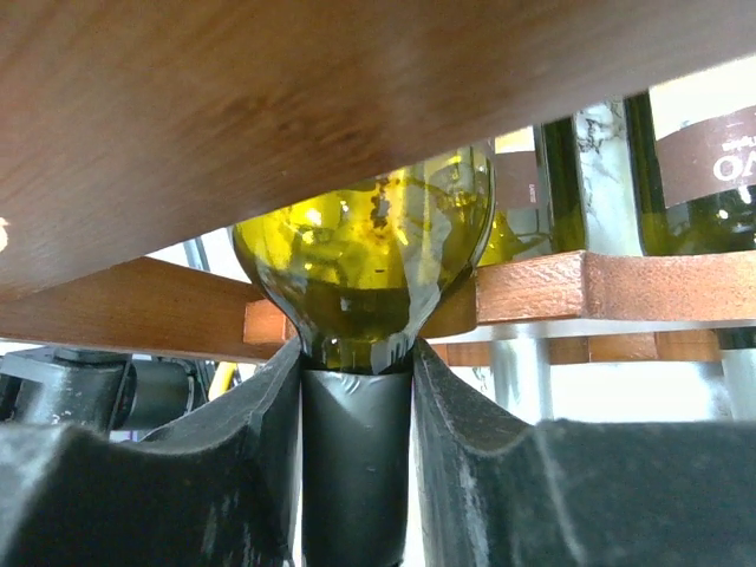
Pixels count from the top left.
Would moving right or moving left take the gripper toward the wine rack at pixel column 614, row 284?
right

Taking the wine bottle at pixel column 366, row 254 as the reference point, is the wine rack at pixel column 614, row 284 to the right or to the left in the picture?
right

